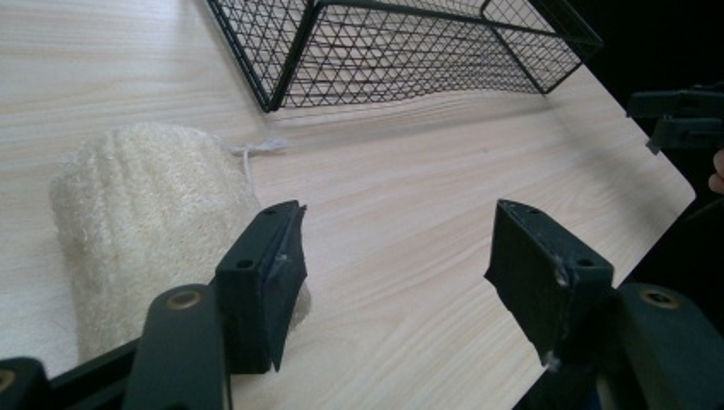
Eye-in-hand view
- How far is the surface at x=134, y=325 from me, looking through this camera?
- 95 mm
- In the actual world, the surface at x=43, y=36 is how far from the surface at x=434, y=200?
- 235 mm
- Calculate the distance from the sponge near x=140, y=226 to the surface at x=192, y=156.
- 29 mm
